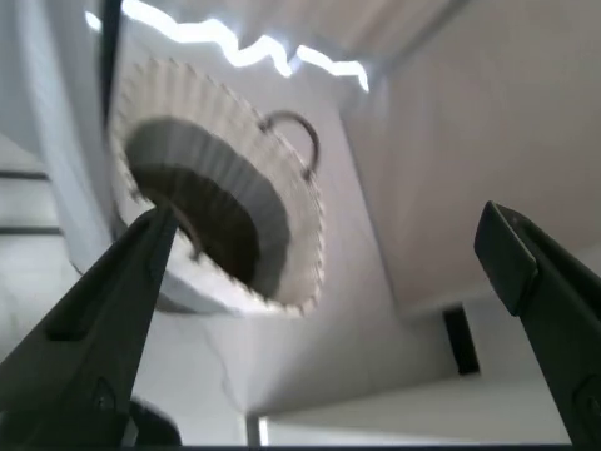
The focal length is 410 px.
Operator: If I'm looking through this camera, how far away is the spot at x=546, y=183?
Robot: Approximately 102.6 cm.
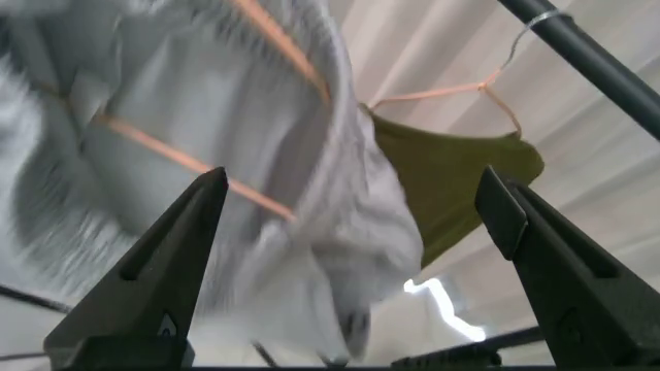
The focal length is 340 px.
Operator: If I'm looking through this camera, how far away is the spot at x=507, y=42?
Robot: Approximately 89.5 cm.
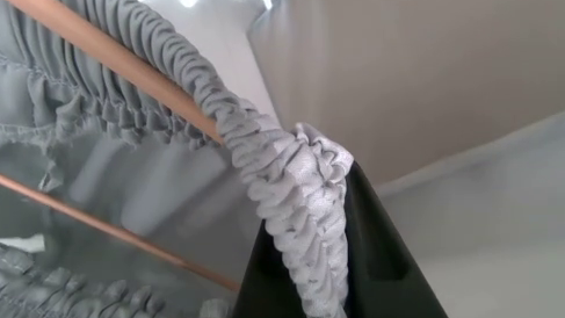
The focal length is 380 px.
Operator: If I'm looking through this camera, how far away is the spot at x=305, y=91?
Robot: Approximately 152.9 cm.
